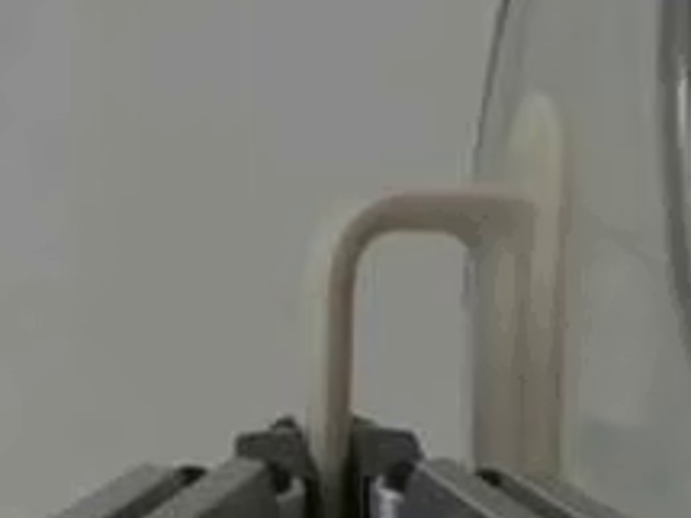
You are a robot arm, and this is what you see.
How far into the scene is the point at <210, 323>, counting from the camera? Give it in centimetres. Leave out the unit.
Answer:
52.9
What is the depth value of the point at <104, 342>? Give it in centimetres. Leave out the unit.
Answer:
53.0
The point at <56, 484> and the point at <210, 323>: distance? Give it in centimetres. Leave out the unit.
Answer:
11.4
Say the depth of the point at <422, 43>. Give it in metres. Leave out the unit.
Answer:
0.520
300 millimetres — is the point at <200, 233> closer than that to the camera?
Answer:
no
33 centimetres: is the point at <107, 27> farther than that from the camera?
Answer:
yes
